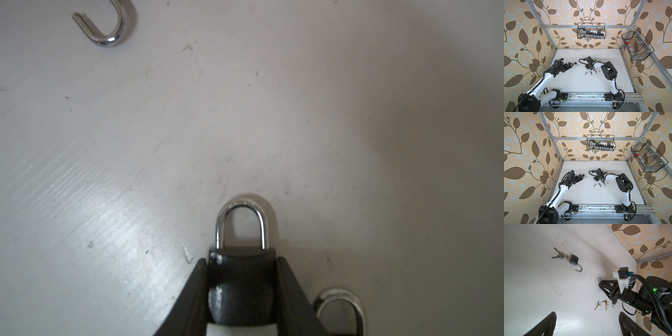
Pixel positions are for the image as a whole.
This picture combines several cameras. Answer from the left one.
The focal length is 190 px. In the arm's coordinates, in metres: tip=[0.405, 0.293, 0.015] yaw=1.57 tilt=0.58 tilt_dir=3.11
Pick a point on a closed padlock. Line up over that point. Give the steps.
Closed padlock: at (240, 278)
Where the gripper would land: (240, 269)
Gap right in the picture ≈ 0.000 m
Gap up in the picture ≈ 0.000 m
Picture right, in the arm's axes = (cos(yaw), sin(yaw)) = (cos(1.57), sin(1.57)) = (0.001, 1.000)
Picture up, in the arm's axes = (-sin(yaw), cos(yaw)) = (-1.000, 0.001)
Move = gap right · picture right + gap up · picture up = 0.000 · (0.001, 1.000) + 0.000 · (-1.000, 0.001) = (0.000, 0.000) m
New position = tip + move = (0.405, 0.293) + (0.000, 0.000) = (0.405, 0.293) m
Length of the move = √(0.000² + 0.000²) = 0.000 m
Already lined up (within 0.02 m)? 0.000 < 0.02, so yes
